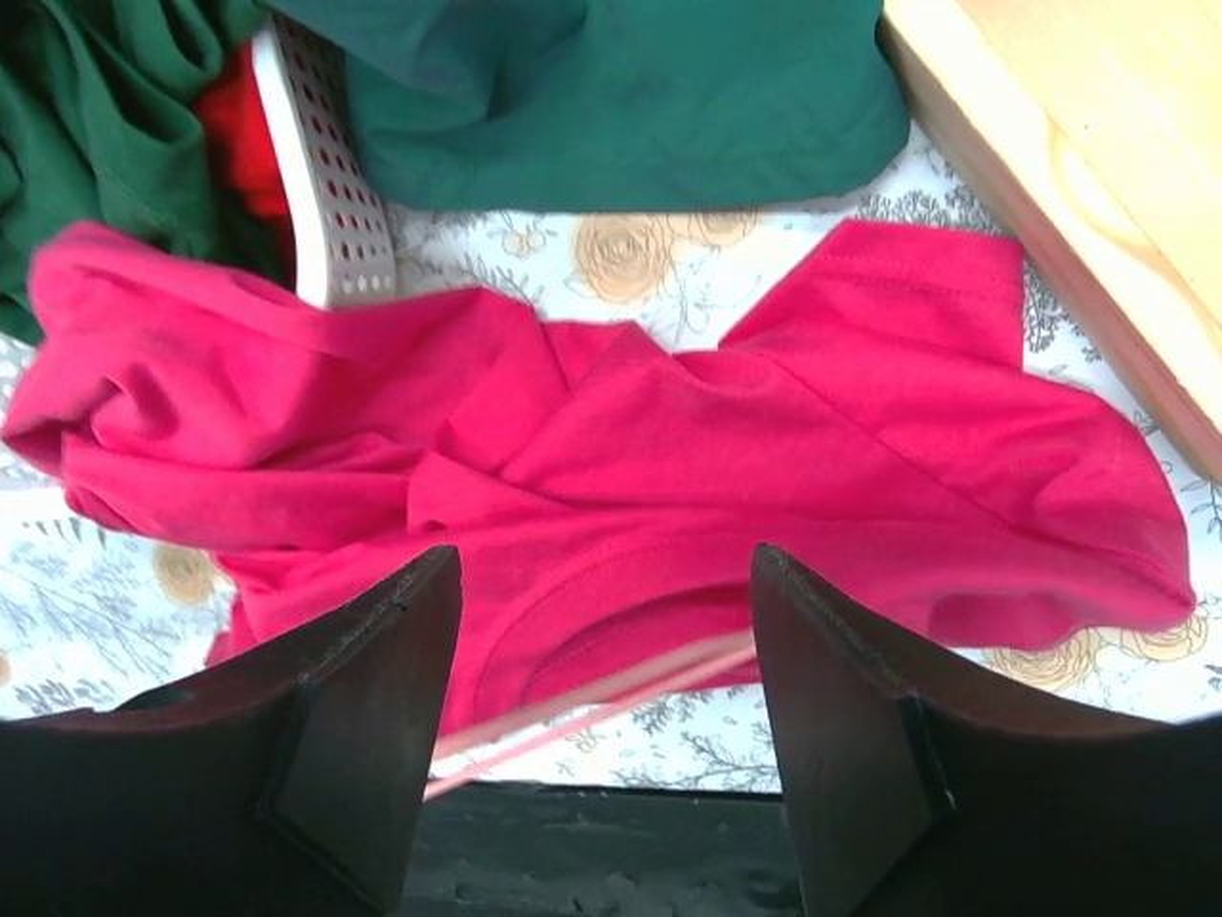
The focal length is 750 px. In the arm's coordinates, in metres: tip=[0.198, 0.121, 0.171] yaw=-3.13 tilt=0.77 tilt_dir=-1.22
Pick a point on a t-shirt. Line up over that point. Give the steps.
T-shirt: pixel (867, 430)
Going straight down, the gripper lands at: (721, 465)
Gap right in the picture ≈ 0.051 m
Gap up in the picture ≈ 0.013 m
Picture right, in the arm's axes = (cos(yaw), sin(yaw)) = (cos(-3.13), sin(-3.13)) = (-1.000, -0.012)
Picture up, in the arm's axes = (-sin(yaw), cos(yaw)) = (0.012, -1.000)
Move = gap right × picture right + gap up × picture up = 0.051 × (-1.000, -0.012) + 0.013 × (0.012, -1.000) = (-0.051, -0.014) m
New position = tip + move = (0.198, 0.121) + (-0.051, -0.014) = (0.147, 0.107) m
Distance to move = √((-0.051)² + (-0.014)²) = 0.053 m
Lined up before moving (within 0.02 m)? 0.053 ≥ 0.02, so no
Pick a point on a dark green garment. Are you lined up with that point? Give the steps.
Dark green garment: pixel (489, 104)
Going straight down, the gripper lands at: (721, 465)
Gap right in the picture ≈ -0.082 m
Gap up in the picture ≈ 0.128 m
Picture right, in the arm's axes = (cos(yaw), sin(yaw)) = (cos(-3.13), sin(-3.13)) = (-1.000, -0.012)
Picture up, in the arm's axes = (-sin(yaw), cos(yaw)) = (0.012, -1.000)
Move = gap right × picture right + gap up × picture up = -0.082 × (-1.000, -0.012) + 0.128 × (0.012, -1.000) = (0.084, -0.127) m
New position = tip + move = (0.198, 0.121) + (0.084, -0.127) = (0.282, -0.006) m
Distance to move = √(0.084² + (-0.127)²) = 0.152 m
Lined up (within 0.02 m)? 0.152 ≥ 0.02, so no
